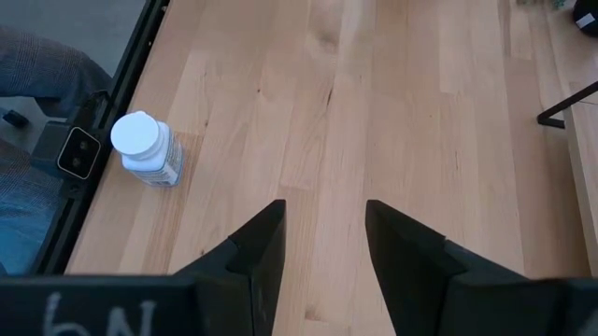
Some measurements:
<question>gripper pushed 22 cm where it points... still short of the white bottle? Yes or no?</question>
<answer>no</answer>
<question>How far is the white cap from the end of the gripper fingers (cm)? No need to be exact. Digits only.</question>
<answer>22</answer>
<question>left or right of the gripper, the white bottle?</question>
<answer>left</answer>
